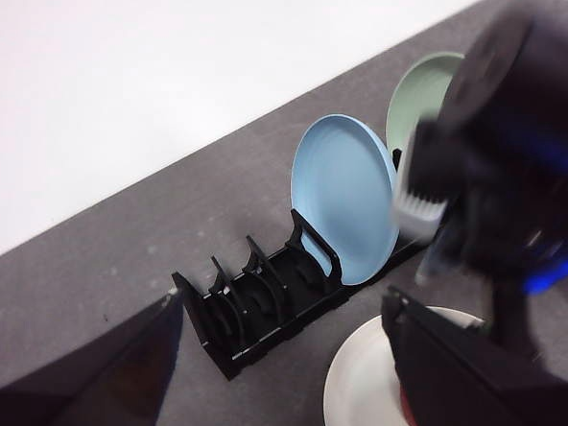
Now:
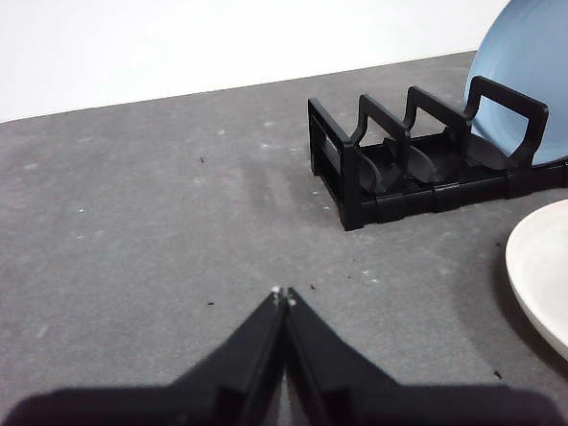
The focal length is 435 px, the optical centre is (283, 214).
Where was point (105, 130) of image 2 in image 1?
[11, 295]
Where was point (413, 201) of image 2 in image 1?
[269, 341]
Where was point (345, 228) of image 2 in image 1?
[228, 378]
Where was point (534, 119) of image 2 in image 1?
[333, 260]
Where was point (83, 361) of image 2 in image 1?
out of view
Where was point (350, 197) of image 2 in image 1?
[222, 363]
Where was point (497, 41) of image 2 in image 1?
[303, 172]
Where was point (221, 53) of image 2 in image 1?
[88, 173]
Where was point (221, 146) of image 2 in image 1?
[118, 293]
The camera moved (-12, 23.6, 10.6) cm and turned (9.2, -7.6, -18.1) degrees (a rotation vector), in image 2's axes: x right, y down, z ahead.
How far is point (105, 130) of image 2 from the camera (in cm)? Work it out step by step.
Same point in image 1: (11, 295)
Lens distortion: small
With the camera's turn undone = (11, 295) rotated by (-9.2, 7.6, 18.1) degrees = (58, 283)
Shift in y = 283 − 130 = 153 px
Pixels from centre = 283 − 214 = 69 px
Depth = (focal length × move down − pixels from centre × move ahead) / shift = (435 × 23.6 − 69 × 10.6) / 153 = (10266 − 731.4) / 153 = 9534.6 / 153 = 62.3 cm
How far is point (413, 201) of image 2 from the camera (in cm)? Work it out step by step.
Same point in image 1: (269, 341)
Lens distortion: small
With the camera's turn undone = (269, 341) rotated by (-9.2, 7.6, 18.1) degrees = (274, 418)
Shift in y = 418 − 201 = 217 px
Pixels from centre = 418 − 214 = 204 px
Depth = (focal length × move down − pixels from centre × move ahead) / shift = (435 × 23.6 − 204 × 10.6) / 217 = (10266 − 2162.4) / 217 = 8103.6 / 217 = 37.3 cm
